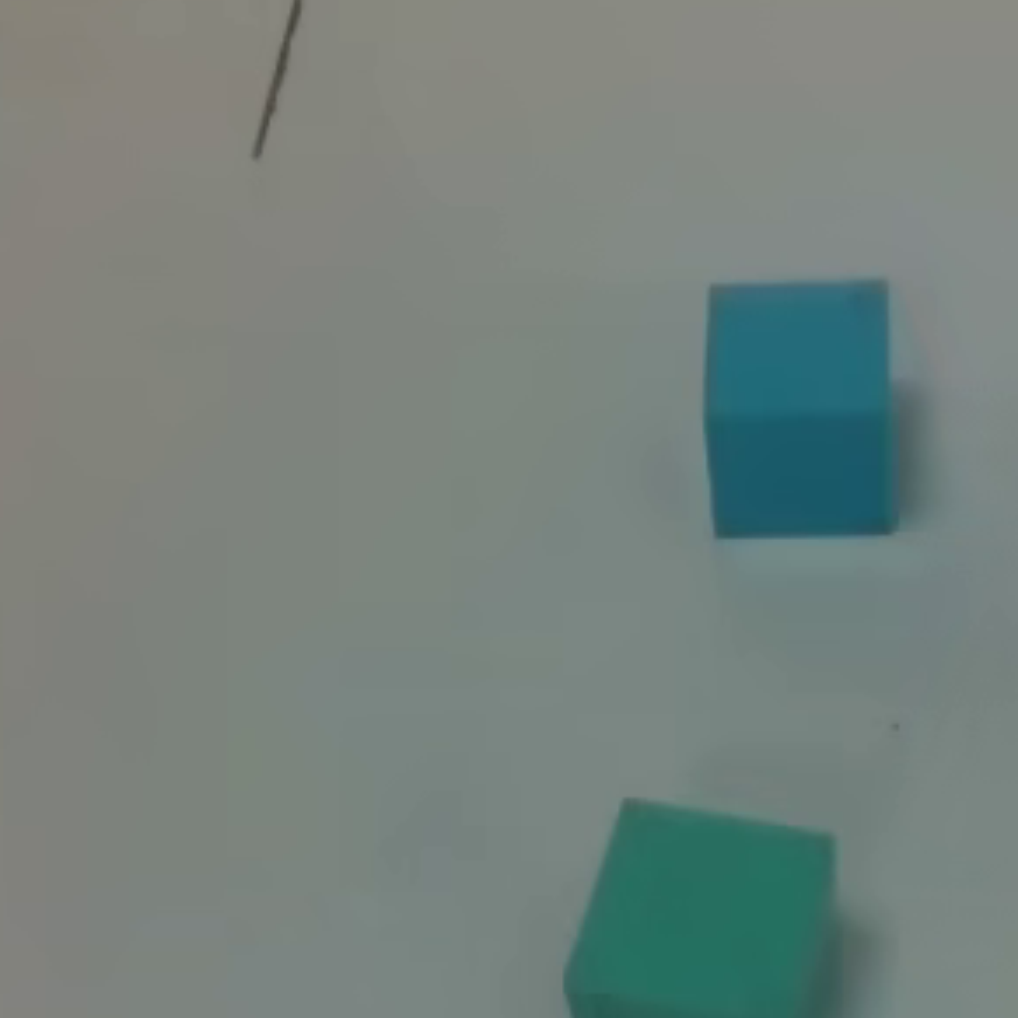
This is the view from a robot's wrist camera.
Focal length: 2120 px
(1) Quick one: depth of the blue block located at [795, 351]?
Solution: 45.9 cm
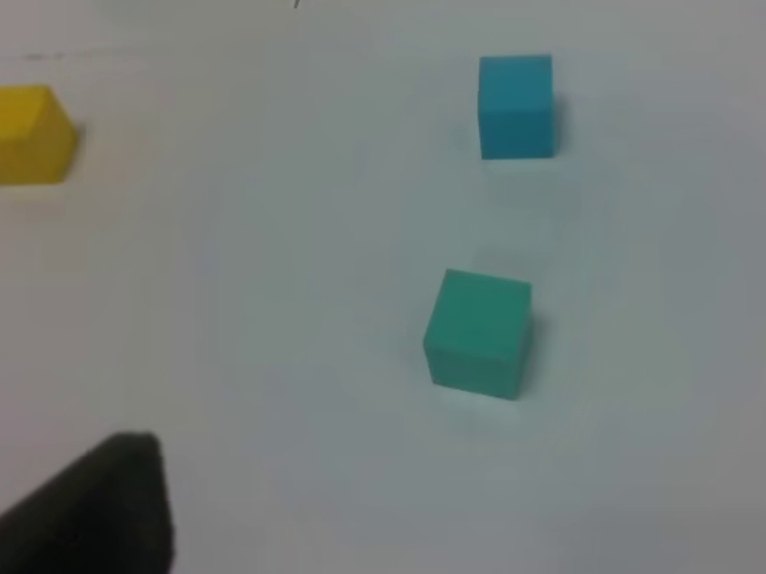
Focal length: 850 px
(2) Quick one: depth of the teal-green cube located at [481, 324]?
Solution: 36.5 cm
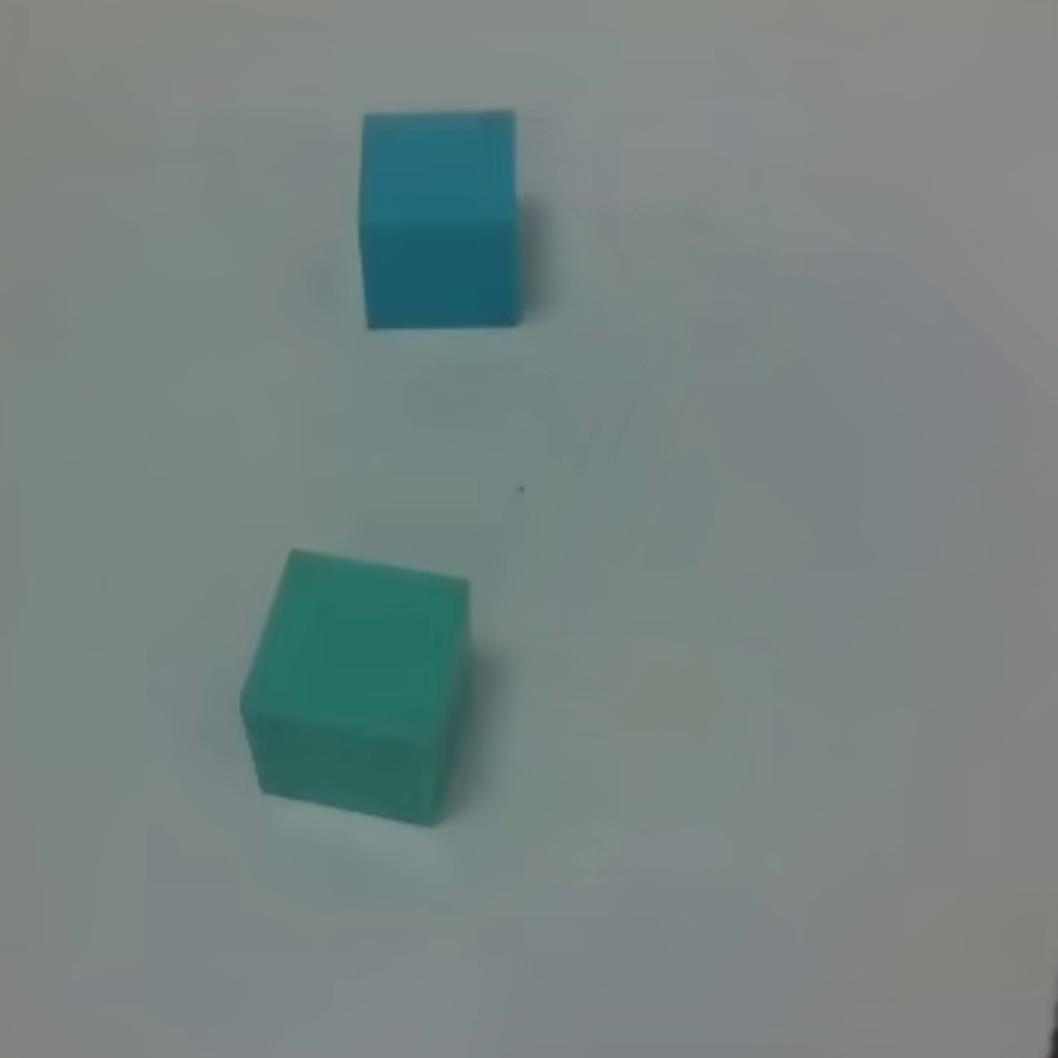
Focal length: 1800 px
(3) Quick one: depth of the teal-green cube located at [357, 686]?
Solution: 36.4 cm
